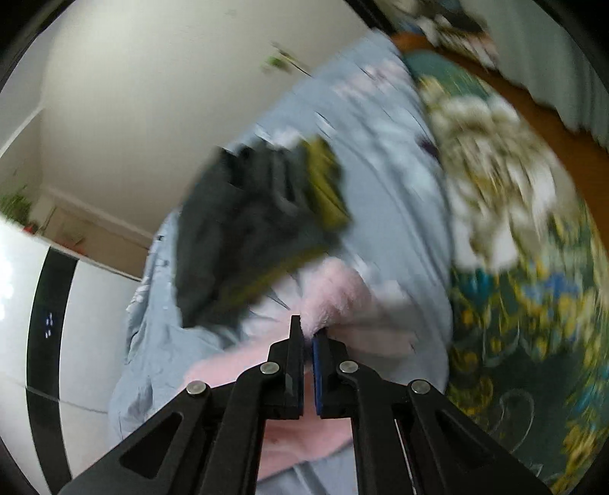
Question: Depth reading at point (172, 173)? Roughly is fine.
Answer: 188 cm

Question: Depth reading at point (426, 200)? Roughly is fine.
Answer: 21 cm

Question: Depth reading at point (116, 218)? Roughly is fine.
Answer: 238 cm

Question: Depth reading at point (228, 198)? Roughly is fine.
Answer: 23 cm

